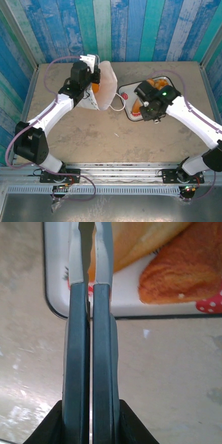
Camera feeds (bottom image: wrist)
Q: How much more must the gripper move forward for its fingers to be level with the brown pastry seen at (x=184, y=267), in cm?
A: Along where the gripper points, the separation between its tips and the brown pastry seen at (x=184, y=267) is 19.8 centimetres.
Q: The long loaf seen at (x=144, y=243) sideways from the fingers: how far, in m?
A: Measured sideways from the fingers, the position of the long loaf seen at (x=144, y=243) is 0.068 metres to the right.
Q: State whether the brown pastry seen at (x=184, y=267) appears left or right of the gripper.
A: From the hand's current position, the brown pastry seen at (x=184, y=267) is to the right.
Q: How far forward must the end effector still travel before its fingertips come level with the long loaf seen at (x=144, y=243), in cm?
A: Looking down the gripper's axis, the fingertips are behind the long loaf seen at (x=144, y=243) by 21.6 centimetres.
